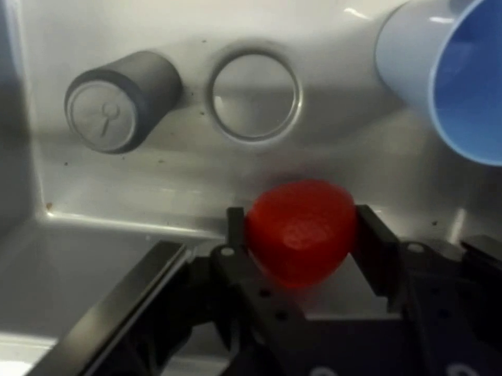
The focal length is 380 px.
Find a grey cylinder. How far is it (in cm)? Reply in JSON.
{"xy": [122, 95], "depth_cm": 12.2}
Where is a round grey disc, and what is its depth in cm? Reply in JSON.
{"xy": [101, 111], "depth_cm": 12.5}
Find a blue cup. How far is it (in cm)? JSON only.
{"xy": [475, 54], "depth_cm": 14.4}
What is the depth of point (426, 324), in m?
0.083
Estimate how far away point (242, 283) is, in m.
0.099
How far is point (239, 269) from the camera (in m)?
0.111
